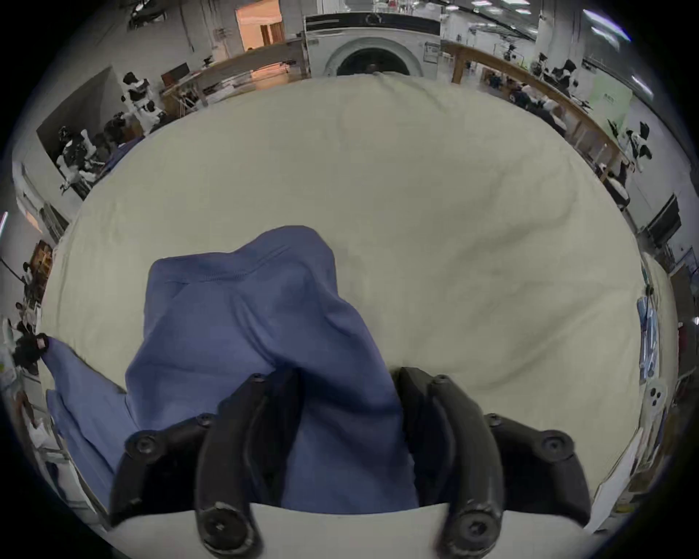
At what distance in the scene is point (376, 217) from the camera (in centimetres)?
14.2

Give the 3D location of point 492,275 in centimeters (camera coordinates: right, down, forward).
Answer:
(9.8, -0.3, 12.0)

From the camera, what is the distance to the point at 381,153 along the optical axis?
17.6 cm

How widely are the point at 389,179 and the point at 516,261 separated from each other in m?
0.12

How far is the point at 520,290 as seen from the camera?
0.11m

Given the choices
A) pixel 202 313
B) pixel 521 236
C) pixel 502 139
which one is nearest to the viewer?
pixel 202 313

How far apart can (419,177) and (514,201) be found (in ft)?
0.33

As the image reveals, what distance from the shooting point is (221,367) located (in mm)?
94

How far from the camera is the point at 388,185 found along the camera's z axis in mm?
156

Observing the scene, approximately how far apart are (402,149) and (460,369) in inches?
7.85

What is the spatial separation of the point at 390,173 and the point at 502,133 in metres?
0.26

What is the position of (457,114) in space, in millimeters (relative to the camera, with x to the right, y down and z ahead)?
(176, -268, 234)

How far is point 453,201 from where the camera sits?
0.481ft

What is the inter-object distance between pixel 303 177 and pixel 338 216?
0.06 meters

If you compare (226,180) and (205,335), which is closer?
(205,335)

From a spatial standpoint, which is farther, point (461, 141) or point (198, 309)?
point (461, 141)

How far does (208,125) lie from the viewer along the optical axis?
29.2 cm

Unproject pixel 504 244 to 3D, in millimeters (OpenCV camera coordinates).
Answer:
(120, -27, 129)

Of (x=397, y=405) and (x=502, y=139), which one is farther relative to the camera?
(x=502, y=139)

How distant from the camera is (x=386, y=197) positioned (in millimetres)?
150

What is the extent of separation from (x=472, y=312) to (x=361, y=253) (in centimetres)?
7.9

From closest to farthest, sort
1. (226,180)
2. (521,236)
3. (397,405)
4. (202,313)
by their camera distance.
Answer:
(397,405) → (202,313) → (521,236) → (226,180)

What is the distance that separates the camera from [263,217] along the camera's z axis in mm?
148
